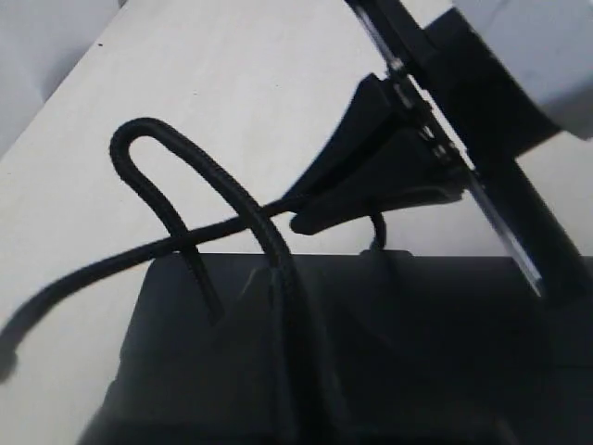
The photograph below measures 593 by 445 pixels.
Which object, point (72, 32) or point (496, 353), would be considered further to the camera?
point (72, 32)

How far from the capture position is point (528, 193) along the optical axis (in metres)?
0.166

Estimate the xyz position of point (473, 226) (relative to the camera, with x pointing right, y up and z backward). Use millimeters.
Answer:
(129, -18, -330)

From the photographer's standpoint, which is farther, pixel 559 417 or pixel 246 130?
pixel 246 130

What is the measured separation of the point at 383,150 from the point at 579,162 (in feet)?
0.834

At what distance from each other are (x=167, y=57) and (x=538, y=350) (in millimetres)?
485

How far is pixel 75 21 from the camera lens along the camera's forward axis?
1.837ft

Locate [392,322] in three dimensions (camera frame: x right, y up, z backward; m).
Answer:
(0.048, -0.059, -0.223)

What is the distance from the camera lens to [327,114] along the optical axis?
43.5 cm

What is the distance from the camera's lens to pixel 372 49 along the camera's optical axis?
50.0cm

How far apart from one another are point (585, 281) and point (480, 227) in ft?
0.554

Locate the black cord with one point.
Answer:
(283, 279)

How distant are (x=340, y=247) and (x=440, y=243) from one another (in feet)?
0.231

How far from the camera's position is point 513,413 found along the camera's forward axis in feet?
0.631

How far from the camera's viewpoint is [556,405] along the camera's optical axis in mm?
192

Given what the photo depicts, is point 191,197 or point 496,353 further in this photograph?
point 191,197

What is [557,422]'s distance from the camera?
18.8cm

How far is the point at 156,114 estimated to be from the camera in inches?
18.45
